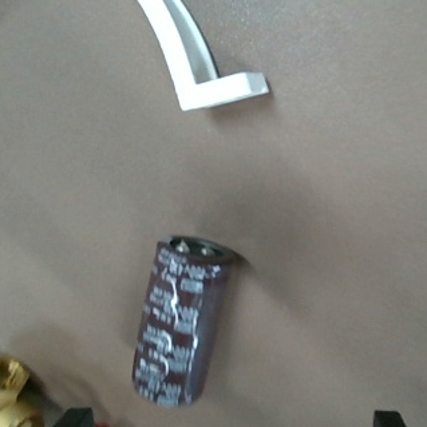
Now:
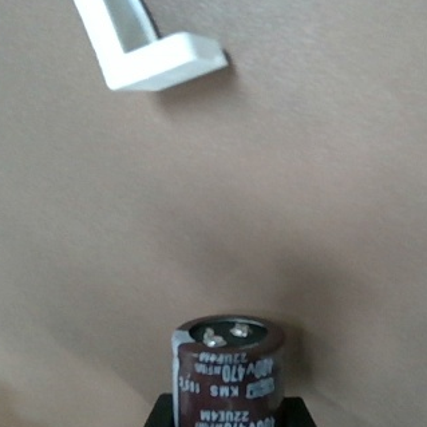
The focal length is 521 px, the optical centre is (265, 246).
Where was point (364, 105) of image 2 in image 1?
[371, 129]
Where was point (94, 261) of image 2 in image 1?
[150, 237]
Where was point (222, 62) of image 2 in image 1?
[265, 90]
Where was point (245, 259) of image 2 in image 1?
[271, 241]
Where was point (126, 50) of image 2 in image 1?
[197, 81]
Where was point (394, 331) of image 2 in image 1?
[383, 301]
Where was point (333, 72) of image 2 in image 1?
[349, 103]
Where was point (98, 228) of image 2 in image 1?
[155, 210]
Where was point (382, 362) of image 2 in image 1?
[372, 325]
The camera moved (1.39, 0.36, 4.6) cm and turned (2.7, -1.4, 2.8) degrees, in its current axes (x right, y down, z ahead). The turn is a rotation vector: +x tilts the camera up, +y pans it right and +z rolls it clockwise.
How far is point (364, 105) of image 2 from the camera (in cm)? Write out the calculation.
In image 1: (371, 129)
Lens distortion: small
Corrected for the turn = (371, 129) rotated by (-2.7, 1.4, -2.8) degrees = (378, 149)
Parallax in y = 149 − 105 = 44 px
Pixels from centre = 149 − 246 = -97 px
Depth = (focal length × move down − pixels from centre × move ahead) ÷ parallax = (521 × 0.36 − (-97) × 4.6) ÷ 44 = (187.56 − (-446.2)) ÷ 44 = 633.76 ÷ 44 = 14.4 cm
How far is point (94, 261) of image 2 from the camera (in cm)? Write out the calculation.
In image 1: (150, 237)
Lens distortion: small
Corrected for the turn = (150, 237) rotated by (-2.7, 1.4, -2.8) degrees = (164, 267)
Parallax in x = 164 − 94 = 70 px
Pixels from centre = 164 − 265 = -101 px
Depth = (focal length × move right − pixels from centre × move ahead) ÷ parallax = (521 × 1.39 − (-101) × 4.6) ÷ 70 = (724.19 − (-464.6)) ÷ 70 = 1188.79 ÷ 70 = 17.0 cm
